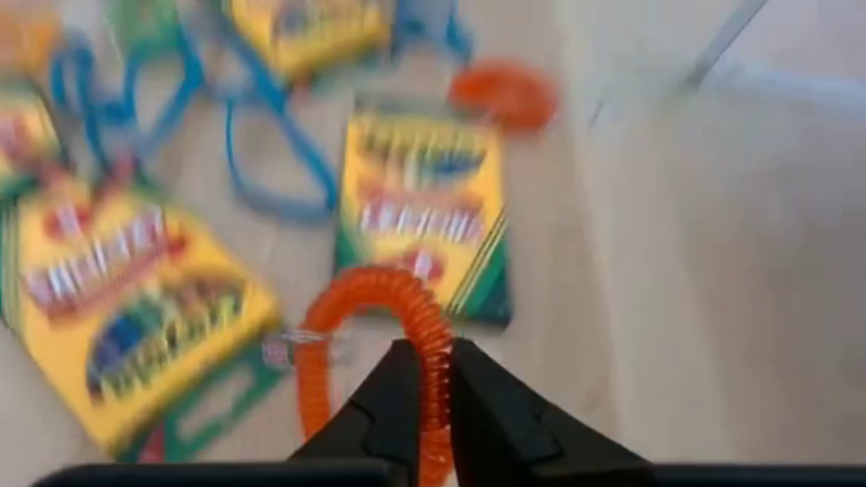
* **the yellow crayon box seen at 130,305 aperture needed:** 7.1 cm
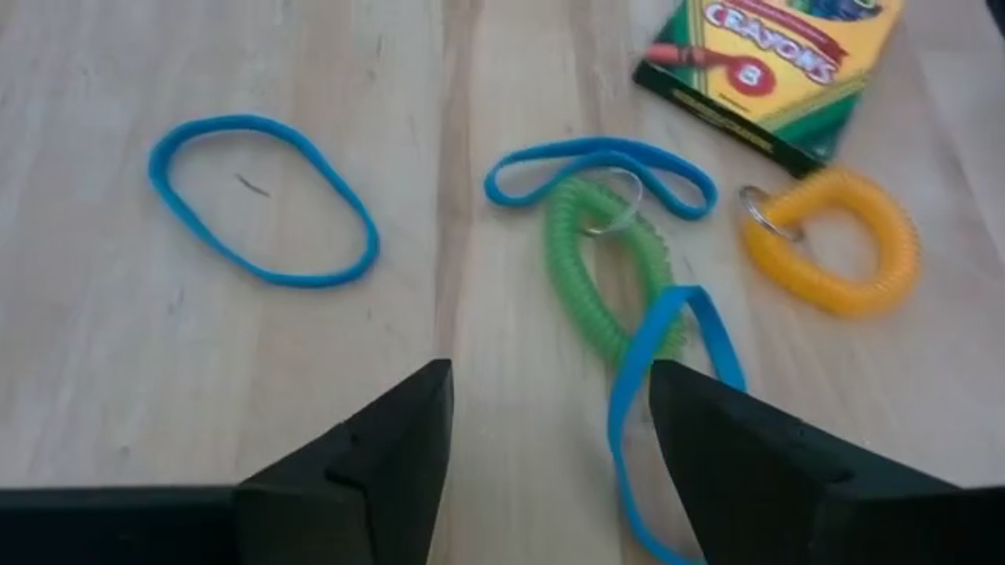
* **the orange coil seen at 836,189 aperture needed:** 4.8 cm
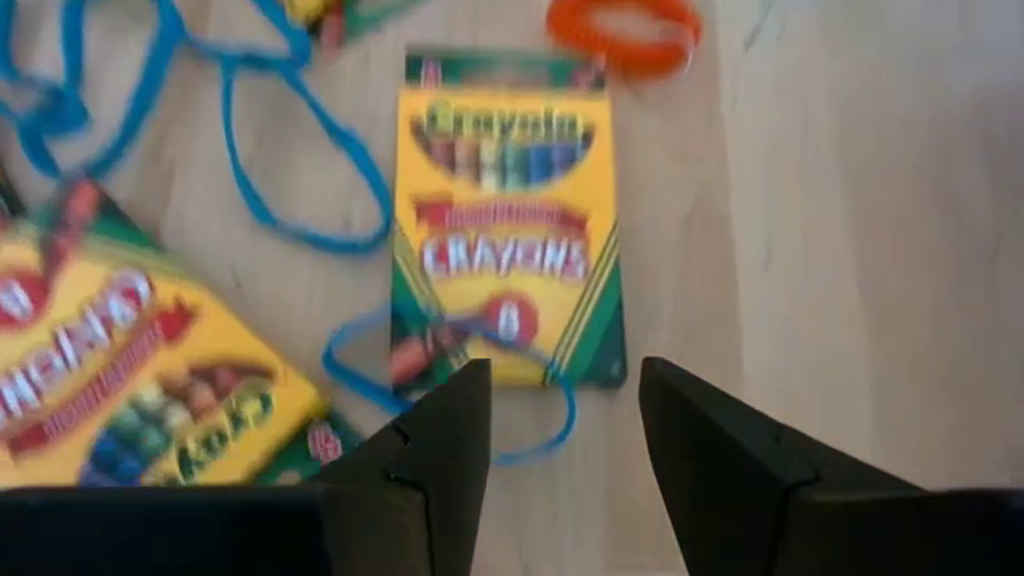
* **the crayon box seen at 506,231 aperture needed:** 6.9 cm
